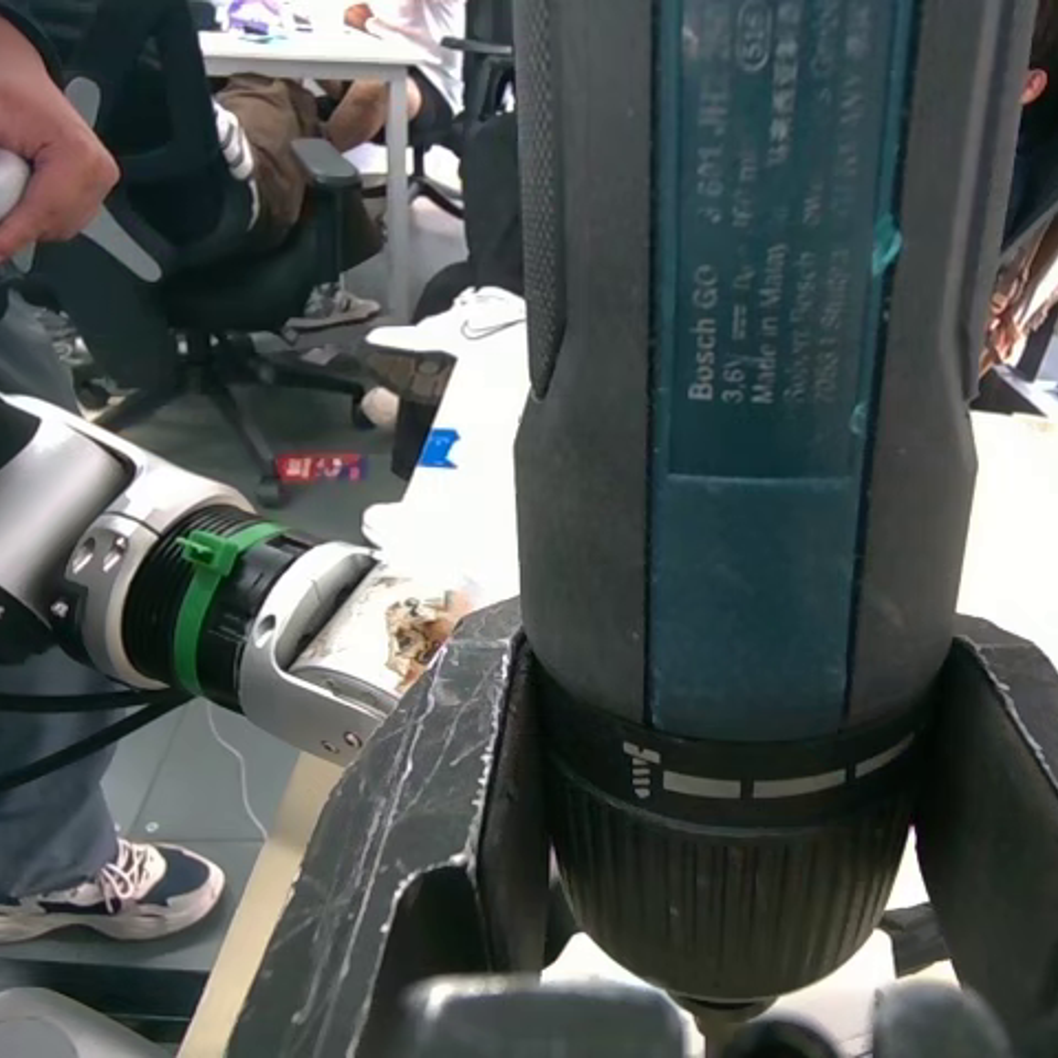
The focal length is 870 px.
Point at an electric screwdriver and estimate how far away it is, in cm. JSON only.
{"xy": [765, 197], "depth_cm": 5.5}
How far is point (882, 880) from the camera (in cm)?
8.5
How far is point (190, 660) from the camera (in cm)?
23.4
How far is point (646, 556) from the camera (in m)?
0.064
